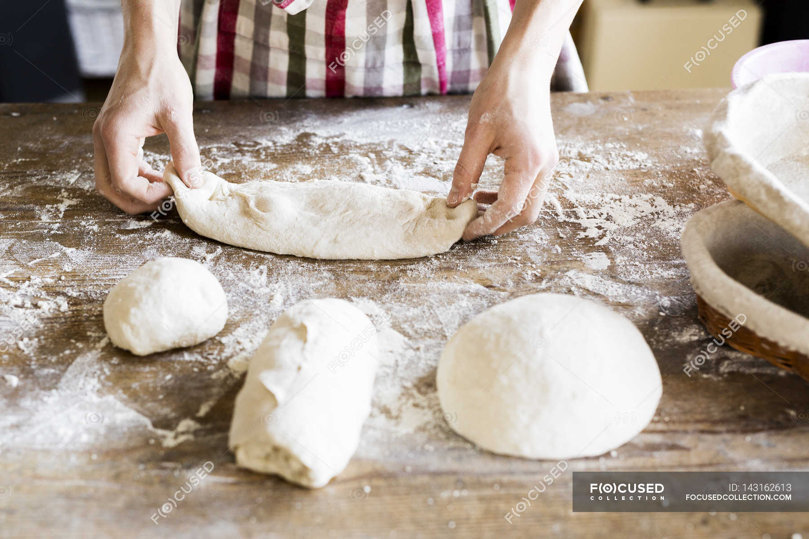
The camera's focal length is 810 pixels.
The width of the round dough ball at (x=548, y=379) is 6 in.
The true length of the bread dough at (x=321, y=217), not its pixel size, is 11 in.
The Euclidean distance from the bread dough at (x=321, y=217) to the round dough ball at (x=548, y=379) measures 11 in.
